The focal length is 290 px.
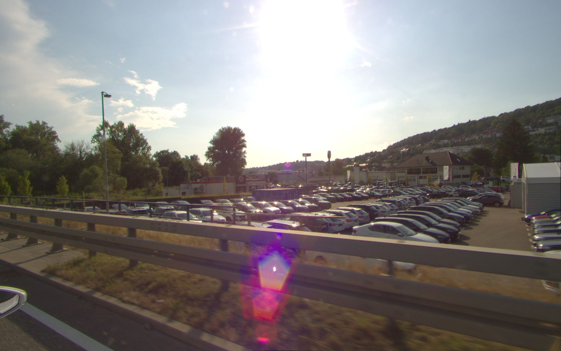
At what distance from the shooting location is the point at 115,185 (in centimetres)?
7159

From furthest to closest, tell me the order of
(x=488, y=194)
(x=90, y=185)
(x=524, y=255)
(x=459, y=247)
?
(x=90, y=185) → (x=488, y=194) → (x=459, y=247) → (x=524, y=255)

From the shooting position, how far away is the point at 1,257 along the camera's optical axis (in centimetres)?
592

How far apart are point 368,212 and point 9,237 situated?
23.4 metres

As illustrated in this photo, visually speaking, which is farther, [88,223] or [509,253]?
[509,253]

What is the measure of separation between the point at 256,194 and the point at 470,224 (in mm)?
28761

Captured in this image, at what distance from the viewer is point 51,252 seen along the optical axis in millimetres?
6076

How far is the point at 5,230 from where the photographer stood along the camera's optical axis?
6777 millimetres

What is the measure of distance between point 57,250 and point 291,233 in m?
11.0

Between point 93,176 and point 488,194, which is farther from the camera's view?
point 93,176

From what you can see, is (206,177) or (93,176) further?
(206,177)

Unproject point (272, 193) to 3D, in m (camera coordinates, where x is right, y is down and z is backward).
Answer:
(-1.25, 1.73, -41.64)

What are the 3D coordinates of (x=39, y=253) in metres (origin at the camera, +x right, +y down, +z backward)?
(-5.20, 1.49, -6.16)

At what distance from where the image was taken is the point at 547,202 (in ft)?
84.4

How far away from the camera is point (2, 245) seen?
6995 millimetres

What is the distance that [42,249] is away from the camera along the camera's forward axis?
6.48 metres

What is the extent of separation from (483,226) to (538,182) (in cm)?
752

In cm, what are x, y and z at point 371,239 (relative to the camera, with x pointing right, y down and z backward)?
(508, 313, -1604)

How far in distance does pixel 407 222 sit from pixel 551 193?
60.5 feet

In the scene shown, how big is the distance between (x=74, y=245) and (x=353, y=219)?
19.3 meters

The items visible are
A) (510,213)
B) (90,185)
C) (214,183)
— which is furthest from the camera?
(214,183)

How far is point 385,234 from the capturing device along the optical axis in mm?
15721

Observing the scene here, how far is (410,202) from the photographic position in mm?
34453
